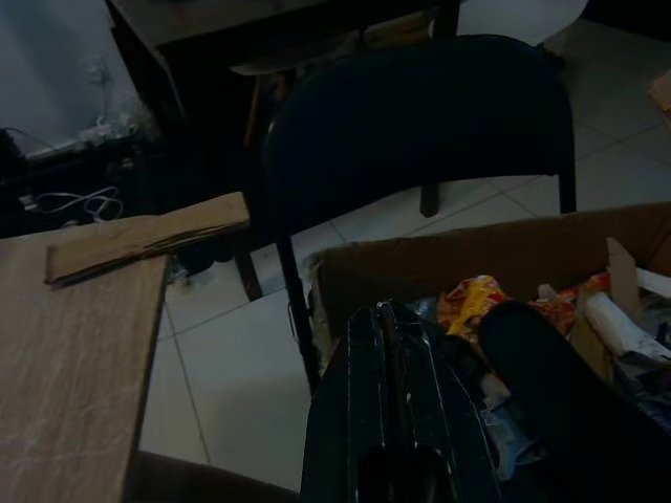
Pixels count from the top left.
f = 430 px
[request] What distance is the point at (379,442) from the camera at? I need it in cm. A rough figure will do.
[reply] Approximately 7 centimetres.
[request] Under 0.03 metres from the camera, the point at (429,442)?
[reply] No
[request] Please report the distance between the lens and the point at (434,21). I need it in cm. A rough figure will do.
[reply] It's 99 centimetres away.
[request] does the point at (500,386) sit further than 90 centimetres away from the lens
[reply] No
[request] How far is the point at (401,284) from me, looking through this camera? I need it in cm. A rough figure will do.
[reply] 56 centimetres from the camera.
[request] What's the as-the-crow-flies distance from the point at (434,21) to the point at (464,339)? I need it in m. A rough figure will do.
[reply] Roughly 0.81 metres.
